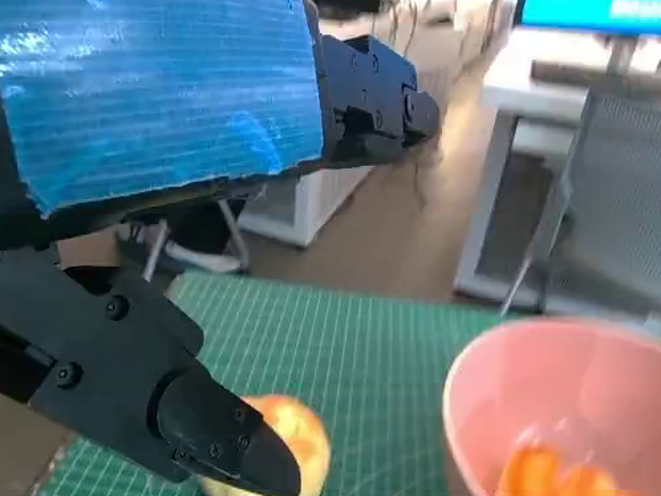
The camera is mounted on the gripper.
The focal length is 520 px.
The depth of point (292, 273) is 149 centimeters.
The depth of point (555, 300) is 139 centimeters.
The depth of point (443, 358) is 43 centimeters.
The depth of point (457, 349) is 44 centimeters.
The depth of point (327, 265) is 154 centimeters.
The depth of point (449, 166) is 233 centimeters.
